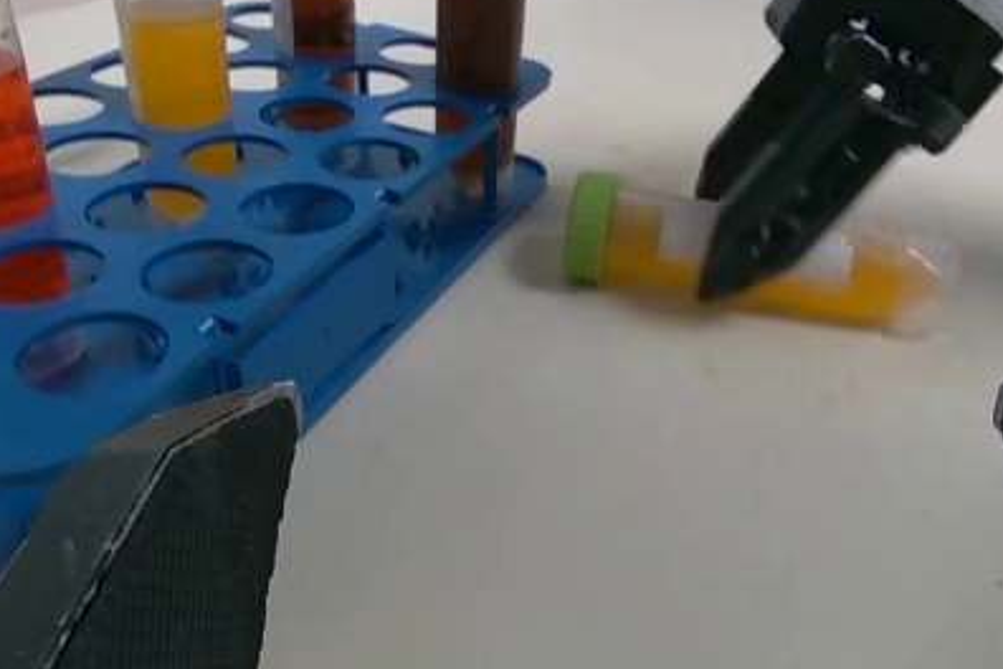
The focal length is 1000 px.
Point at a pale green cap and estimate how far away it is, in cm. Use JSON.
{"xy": [593, 198], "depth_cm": 29.1}
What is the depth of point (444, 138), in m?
0.29
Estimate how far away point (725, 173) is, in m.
0.32
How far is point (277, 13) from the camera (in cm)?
33.2
